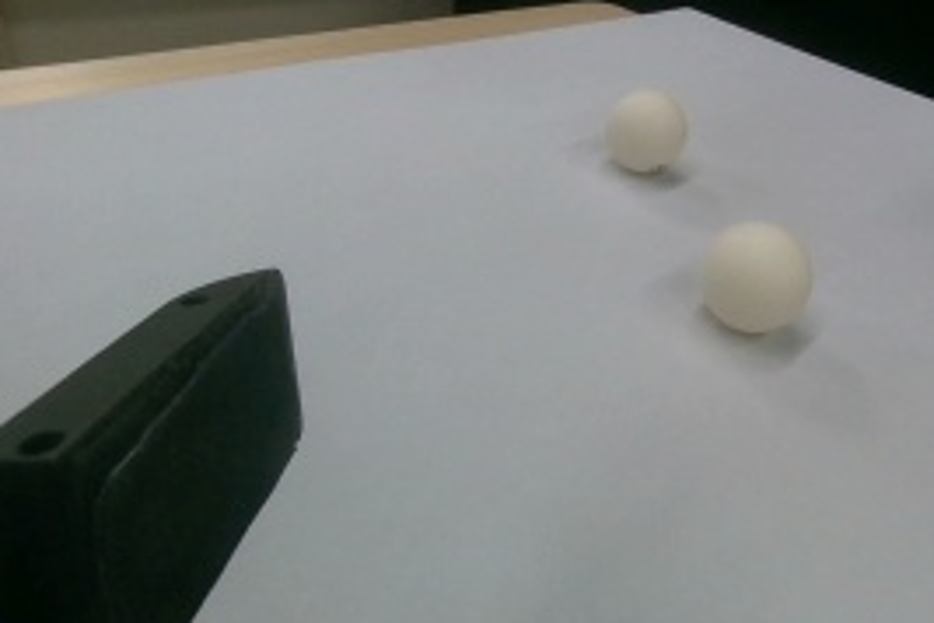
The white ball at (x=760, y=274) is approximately 4 centimeters in width.
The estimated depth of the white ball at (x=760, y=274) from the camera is 26 centimeters.
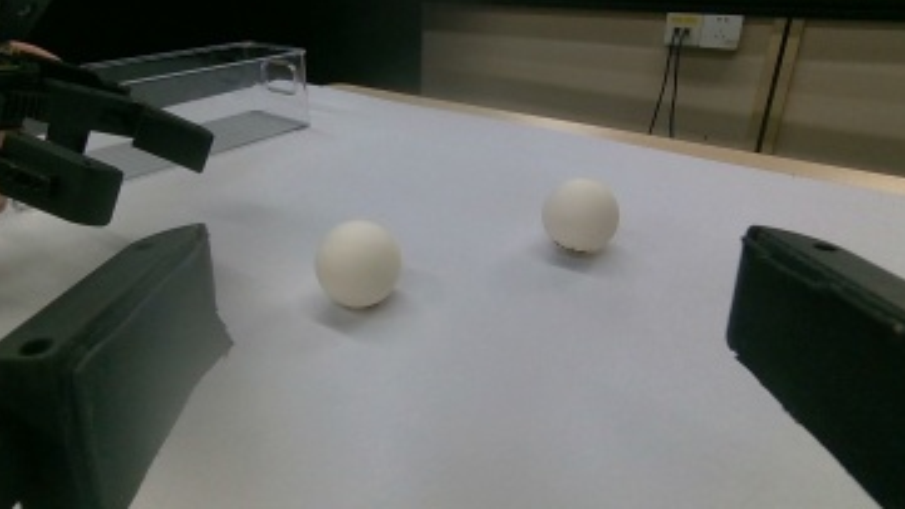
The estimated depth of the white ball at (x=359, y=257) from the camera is 24 centimeters.
